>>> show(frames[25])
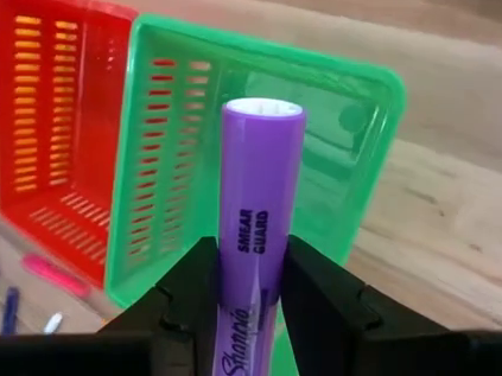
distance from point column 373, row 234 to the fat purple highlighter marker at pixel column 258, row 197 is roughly thirteen centimetres
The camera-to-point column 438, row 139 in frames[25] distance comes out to seventeen centimetres.
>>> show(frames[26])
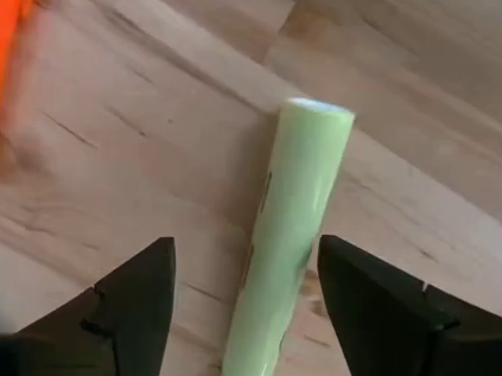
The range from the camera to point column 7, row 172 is twelve centimetres.
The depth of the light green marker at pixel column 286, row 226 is eleven centimetres.
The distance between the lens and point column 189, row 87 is eleven centimetres.
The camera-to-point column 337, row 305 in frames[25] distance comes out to seven centimetres.
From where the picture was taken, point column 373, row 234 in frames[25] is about nineteen centimetres away.
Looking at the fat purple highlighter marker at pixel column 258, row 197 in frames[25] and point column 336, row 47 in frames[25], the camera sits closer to the fat purple highlighter marker at pixel column 258, row 197 in frames[25].
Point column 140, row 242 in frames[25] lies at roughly twenty-one centimetres from the camera.
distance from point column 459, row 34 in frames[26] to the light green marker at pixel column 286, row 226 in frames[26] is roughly seven centimetres
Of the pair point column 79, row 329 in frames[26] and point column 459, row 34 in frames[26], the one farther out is point column 459, row 34 in frames[26].
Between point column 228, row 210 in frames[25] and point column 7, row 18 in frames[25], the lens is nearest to point column 228, row 210 in frames[25].
